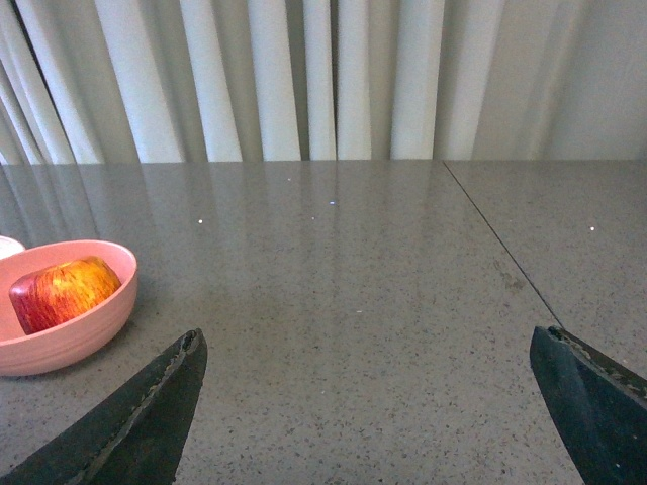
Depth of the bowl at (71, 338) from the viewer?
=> 26.5 centimeters
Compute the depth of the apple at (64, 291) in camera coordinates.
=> 28.7 centimeters
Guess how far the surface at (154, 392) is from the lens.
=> 7.6 centimeters
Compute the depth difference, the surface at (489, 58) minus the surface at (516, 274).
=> 23.7 centimeters
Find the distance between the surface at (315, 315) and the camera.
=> 35.1 centimeters
